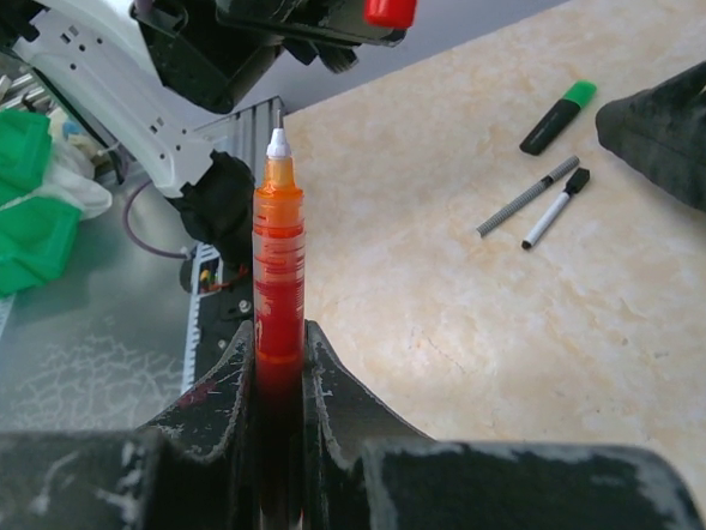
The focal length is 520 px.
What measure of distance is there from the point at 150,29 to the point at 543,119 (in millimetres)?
455

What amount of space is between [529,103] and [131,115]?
1.481 ft

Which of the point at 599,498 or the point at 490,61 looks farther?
the point at 490,61

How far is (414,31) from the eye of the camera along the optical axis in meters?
0.773

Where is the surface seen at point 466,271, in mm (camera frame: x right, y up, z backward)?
(112, -6, -533)

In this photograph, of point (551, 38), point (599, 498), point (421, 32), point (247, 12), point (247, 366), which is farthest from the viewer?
point (421, 32)

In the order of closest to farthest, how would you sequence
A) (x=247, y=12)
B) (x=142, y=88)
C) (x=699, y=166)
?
1. (x=247, y=12)
2. (x=699, y=166)
3. (x=142, y=88)

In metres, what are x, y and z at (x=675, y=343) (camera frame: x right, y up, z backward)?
(0.252, -0.062, -0.433)

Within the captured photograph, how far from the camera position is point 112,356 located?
2.034ft

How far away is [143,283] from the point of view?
680mm

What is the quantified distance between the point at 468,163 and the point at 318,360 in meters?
0.541

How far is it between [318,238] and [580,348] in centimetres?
30.9

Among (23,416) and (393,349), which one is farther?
(23,416)

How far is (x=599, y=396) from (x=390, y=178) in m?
0.336

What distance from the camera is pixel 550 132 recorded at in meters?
0.585

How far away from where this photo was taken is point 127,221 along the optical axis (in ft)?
2.539

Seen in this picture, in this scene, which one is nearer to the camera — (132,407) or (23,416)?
(132,407)

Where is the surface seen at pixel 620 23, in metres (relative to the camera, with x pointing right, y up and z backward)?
(0.324, 0.295, -0.660)

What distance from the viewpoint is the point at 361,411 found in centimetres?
8.5

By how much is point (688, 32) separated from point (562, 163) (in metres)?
0.228

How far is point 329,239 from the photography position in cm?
62.1

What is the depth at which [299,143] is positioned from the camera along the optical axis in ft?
2.452

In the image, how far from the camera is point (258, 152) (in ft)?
2.500
